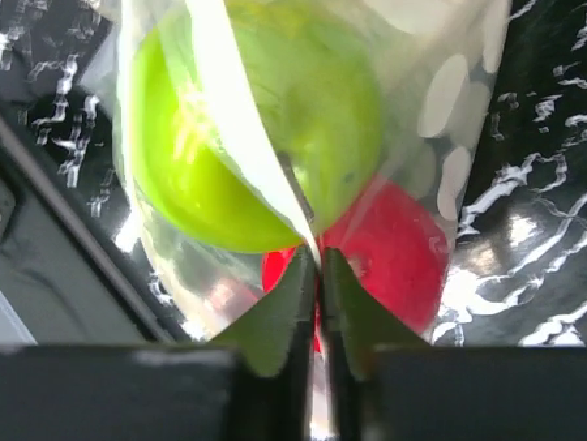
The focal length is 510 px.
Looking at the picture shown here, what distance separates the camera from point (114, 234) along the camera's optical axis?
41.1 cm

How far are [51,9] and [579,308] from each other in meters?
0.41

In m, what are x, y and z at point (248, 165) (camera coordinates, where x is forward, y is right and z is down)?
(0.130, -0.011, -0.014)

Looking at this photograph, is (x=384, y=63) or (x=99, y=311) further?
(x=99, y=311)

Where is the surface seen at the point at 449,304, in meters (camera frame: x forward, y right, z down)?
(0.276, 0.085, 0.046)

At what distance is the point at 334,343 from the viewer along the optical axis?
0.273 feet

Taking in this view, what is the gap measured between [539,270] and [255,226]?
164mm

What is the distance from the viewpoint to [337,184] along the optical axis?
5.60 inches

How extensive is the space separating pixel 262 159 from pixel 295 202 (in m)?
0.01

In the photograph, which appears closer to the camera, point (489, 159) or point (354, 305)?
point (354, 305)

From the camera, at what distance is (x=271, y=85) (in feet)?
0.43

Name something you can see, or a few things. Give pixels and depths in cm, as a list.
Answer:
- red fruit [399, 257]: 18.4 cm
- apple [322, 107]: 13.9 cm

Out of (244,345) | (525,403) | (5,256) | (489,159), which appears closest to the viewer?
(525,403)

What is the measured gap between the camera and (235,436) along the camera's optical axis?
0.122 feet

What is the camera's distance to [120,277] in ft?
1.38

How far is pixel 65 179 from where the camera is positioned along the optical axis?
428 mm

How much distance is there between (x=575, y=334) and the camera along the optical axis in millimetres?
245

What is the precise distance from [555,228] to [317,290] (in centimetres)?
17.4
